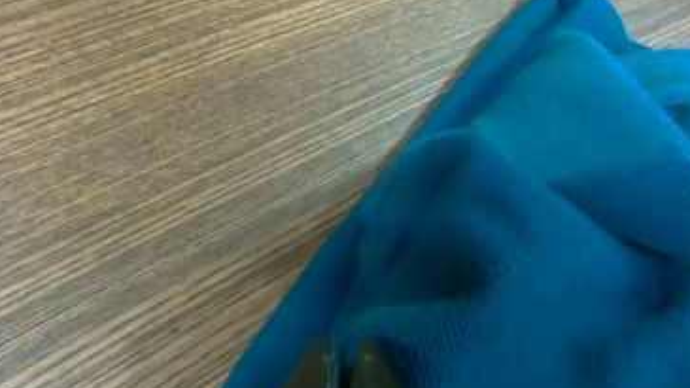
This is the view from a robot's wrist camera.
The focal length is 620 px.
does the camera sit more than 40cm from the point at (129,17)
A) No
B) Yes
A)
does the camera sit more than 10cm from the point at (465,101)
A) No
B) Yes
B)
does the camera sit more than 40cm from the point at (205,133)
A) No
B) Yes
A)
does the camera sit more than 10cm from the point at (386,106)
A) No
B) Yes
B)
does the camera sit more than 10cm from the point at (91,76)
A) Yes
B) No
A)
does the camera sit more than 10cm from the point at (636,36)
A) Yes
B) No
A)
